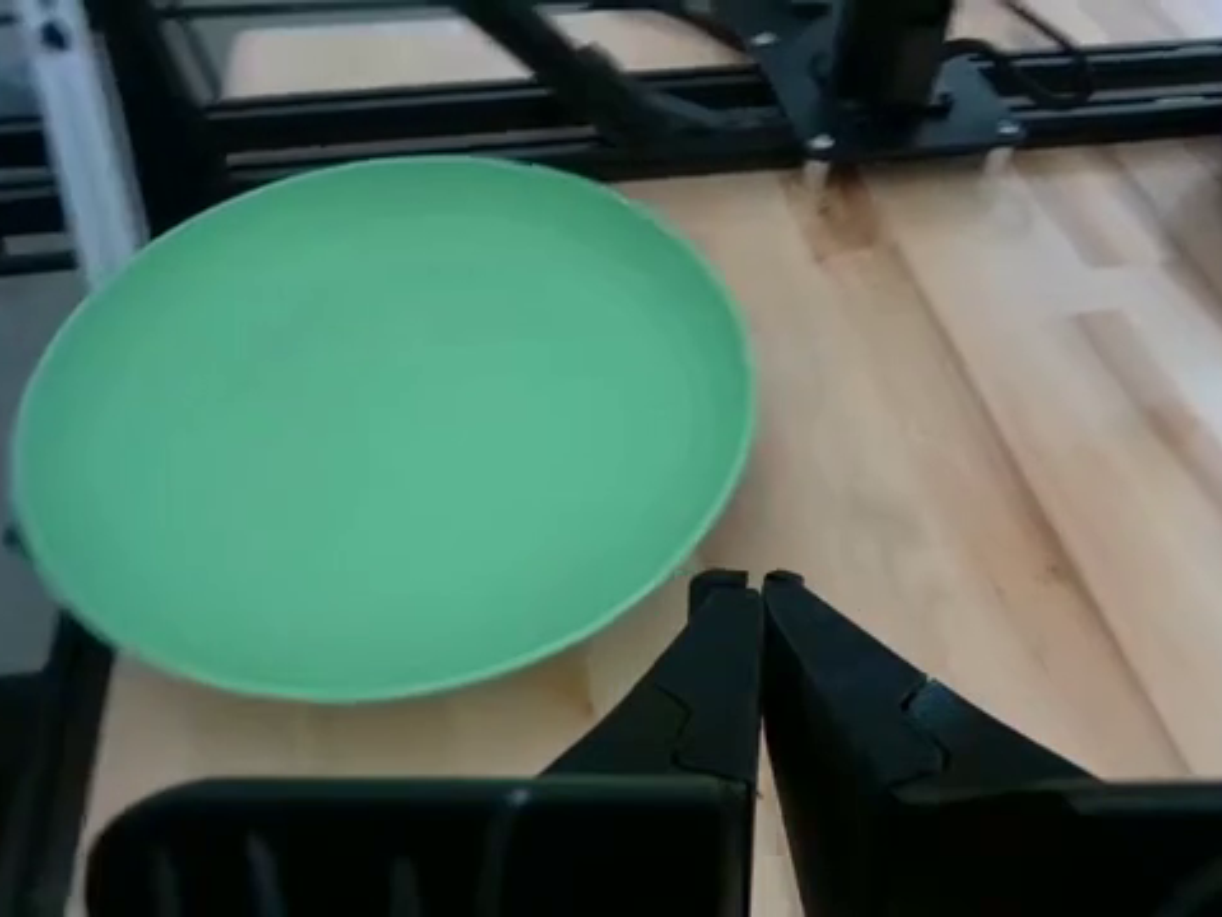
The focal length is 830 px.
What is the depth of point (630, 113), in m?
0.418
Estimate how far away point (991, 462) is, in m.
0.343
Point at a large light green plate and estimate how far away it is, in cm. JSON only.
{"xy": [378, 419], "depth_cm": 32.9}
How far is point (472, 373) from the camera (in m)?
0.346
